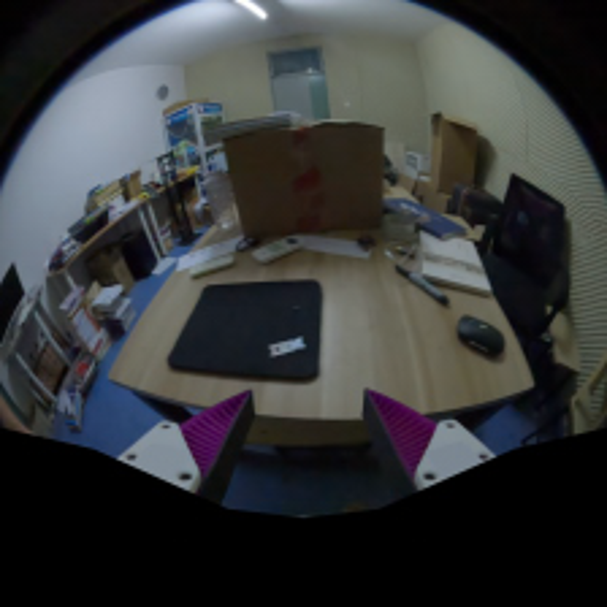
Question: Estimate, in the real 3D scene, the distance from the black mouse mat at [245, 329] to the wooden table at [380, 353]. Use mm.
Answer: ~227 mm

Question: What's the camera depth reading for the dark computer mouse at [480, 337] (mm)?
Answer: ~304 mm

Question: Between the wooden table at [380, 353] and pixel [128, 250], which is at greater depth?
Answer: pixel [128, 250]

Question: Looking at this photo, what's the depth of pixel [345, 315] (mm)?
Answer: ~410 mm

Question: Roughly how far is the large cardboard box at [304, 177] from the dark computer mouse at [480, 337] in the actual scene (mm)?
Answer: ~537 mm

Question: What depth would a depth sensor at the camera report for the black mouse mat at [245, 329] (mm)?
Answer: ~399 mm

Question: Pixel [421, 250] is it farther from camera than pixel [405, 161]? True or false?
Answer: false

Question: Please compare the large cardboard box at [304, 177] and pixel [210, 399] and say which is nearer to the camera.
Answer: pixel [210, 399]

